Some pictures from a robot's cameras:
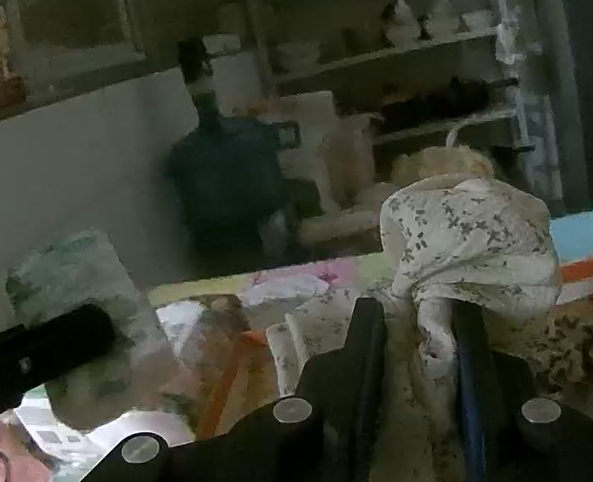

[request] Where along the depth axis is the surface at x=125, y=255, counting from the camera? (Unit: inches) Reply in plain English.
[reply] Maybe 37.6 inches.
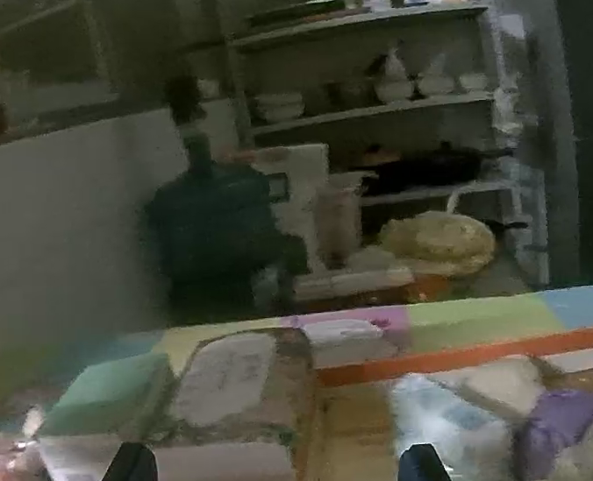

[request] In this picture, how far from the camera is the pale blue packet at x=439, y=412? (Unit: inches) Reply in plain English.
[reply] About 9.8 inches.
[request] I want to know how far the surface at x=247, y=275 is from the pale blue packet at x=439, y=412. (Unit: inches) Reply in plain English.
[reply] Just about 35.5 inches.
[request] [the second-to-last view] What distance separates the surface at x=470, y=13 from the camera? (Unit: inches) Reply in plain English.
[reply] It's 70.0 inches away.
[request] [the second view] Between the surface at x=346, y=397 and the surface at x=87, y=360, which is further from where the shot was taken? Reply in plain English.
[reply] The surface at x=87, y=360, I'd say.
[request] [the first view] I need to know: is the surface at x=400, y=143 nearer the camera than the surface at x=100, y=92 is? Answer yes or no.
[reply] No.
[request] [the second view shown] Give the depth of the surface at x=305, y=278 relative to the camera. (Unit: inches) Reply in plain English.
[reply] Roughly 45.2 inches from the viewpoint.
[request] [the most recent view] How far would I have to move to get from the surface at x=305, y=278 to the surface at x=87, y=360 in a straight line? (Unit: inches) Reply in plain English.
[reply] My estimate is 26.0 inches.
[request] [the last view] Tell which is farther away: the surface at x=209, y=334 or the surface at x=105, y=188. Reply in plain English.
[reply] The farther one is the surface at x=105, y=188.
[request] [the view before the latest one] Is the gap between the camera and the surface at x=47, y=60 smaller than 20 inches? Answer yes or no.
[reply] No.
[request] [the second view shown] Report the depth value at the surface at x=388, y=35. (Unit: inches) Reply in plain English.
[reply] It's 83.7 inches away.
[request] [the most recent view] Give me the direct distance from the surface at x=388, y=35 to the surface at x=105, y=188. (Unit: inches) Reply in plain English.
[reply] Somewhere around 61.4 inches.
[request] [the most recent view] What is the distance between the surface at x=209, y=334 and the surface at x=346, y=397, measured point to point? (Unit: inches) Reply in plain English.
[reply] That's roughly 8.7 inches.
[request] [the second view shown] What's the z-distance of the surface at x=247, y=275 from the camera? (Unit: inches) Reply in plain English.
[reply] About 44.6 inches.
